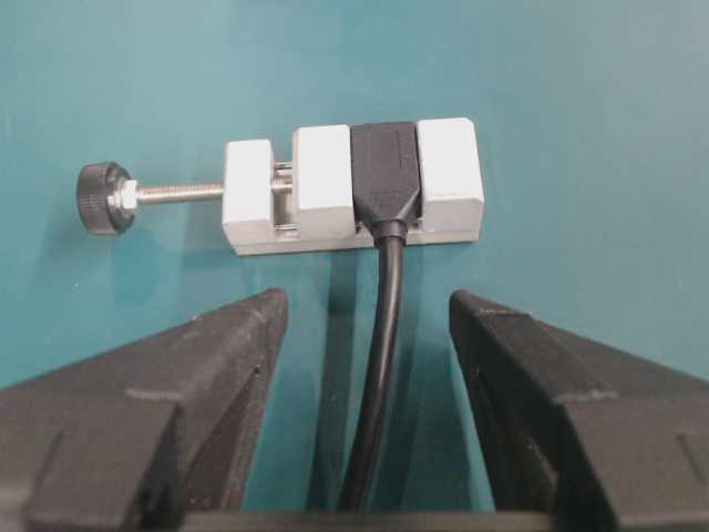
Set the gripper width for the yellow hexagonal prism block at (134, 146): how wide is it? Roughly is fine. This photo doesn't show any yellow hexagonal prism block.
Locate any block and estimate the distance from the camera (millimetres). (449, 183), 168 mm
